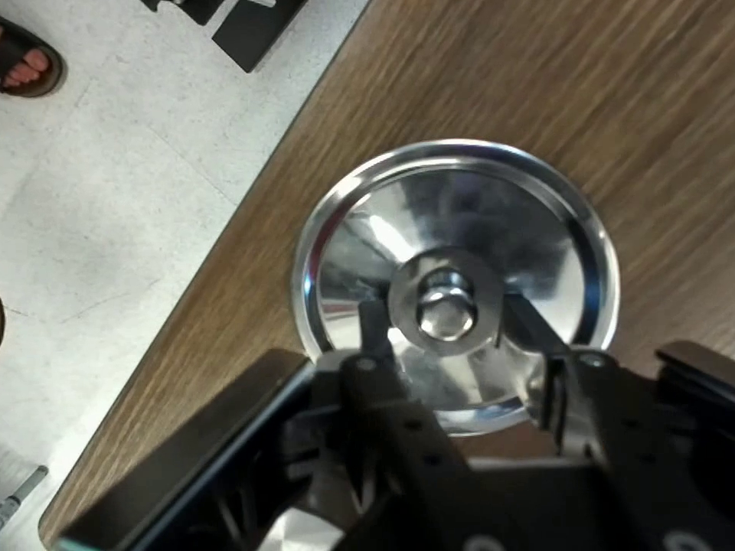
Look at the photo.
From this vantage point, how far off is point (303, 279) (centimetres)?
16.3 centimetres.
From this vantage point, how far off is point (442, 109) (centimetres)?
14.5 centimetres.
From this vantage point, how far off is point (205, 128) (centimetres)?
82.8 centimetres.
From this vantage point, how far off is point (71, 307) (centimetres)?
97.1 centimetres.
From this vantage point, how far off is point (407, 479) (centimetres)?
8.4 centimetres.
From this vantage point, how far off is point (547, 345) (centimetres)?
14.1 centimetres.
